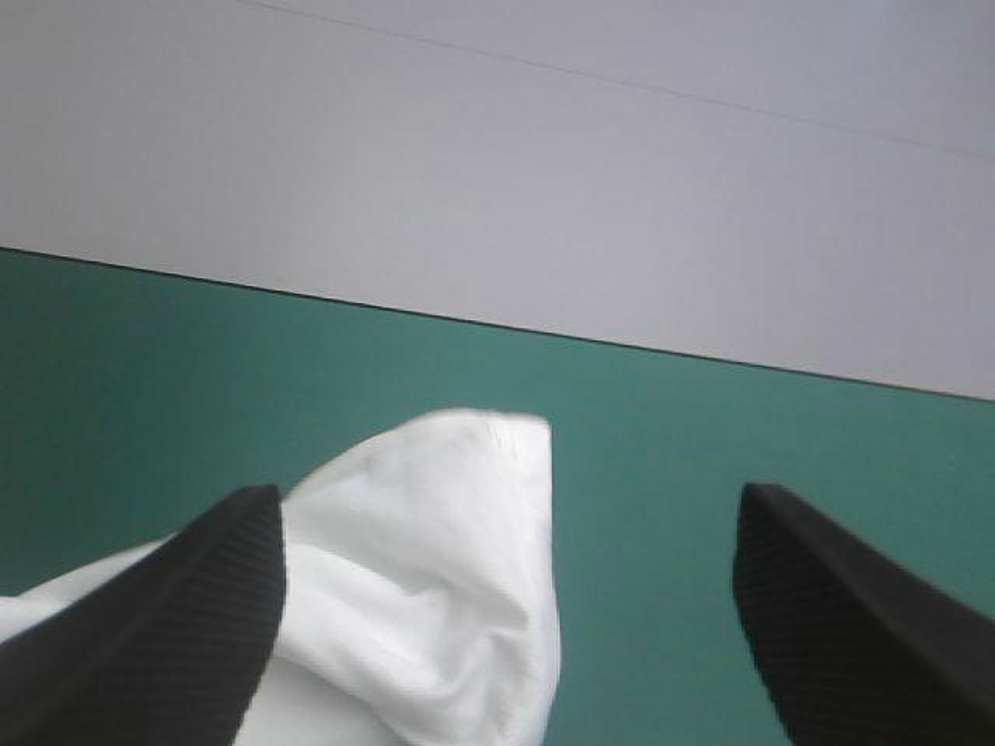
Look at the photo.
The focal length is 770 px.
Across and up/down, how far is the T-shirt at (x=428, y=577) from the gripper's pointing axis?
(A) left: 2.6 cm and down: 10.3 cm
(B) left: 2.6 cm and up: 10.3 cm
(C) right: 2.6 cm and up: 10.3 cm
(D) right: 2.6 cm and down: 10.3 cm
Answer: (A) left: 2.6 cm and down: 10.3 cm
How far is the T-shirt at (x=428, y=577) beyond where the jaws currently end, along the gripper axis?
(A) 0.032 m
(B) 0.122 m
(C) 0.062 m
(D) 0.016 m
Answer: (B) 0.122 m
